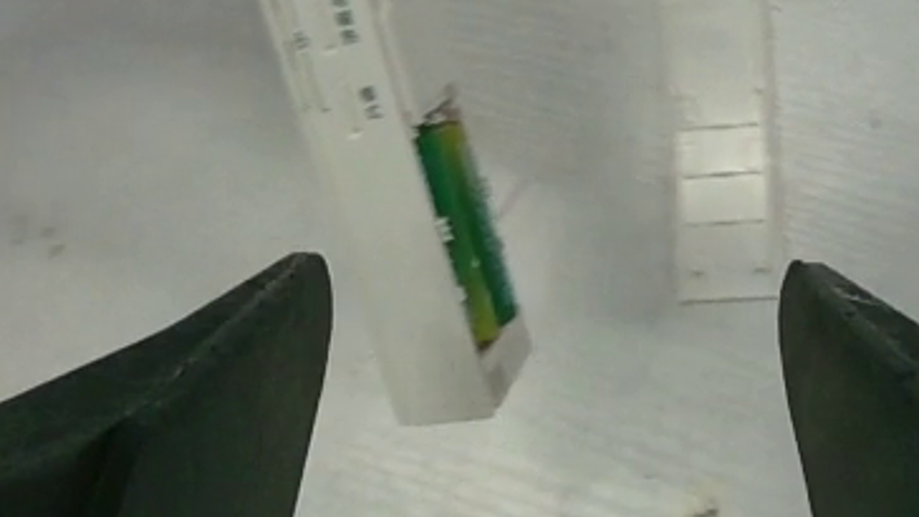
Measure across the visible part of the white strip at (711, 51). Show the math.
Actual size ≈ 2.9 cm
Edge pixels: (668, 54), (769, 48)
Size in the image = √((769 - 668)² + (54 - 48)²) = 101 px
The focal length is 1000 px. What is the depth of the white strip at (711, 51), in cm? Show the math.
Distance = focal length · actual size / size in the image = 1000 · 2.9 / 101 = 28.7 cm
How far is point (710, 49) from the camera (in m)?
0.284
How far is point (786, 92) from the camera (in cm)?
27.7
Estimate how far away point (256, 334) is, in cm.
11.5
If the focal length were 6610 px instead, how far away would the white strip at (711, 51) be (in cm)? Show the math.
Distance = focal length · actual size / size in the image = 6610 · 2.9 / 101 = 189.8 cm
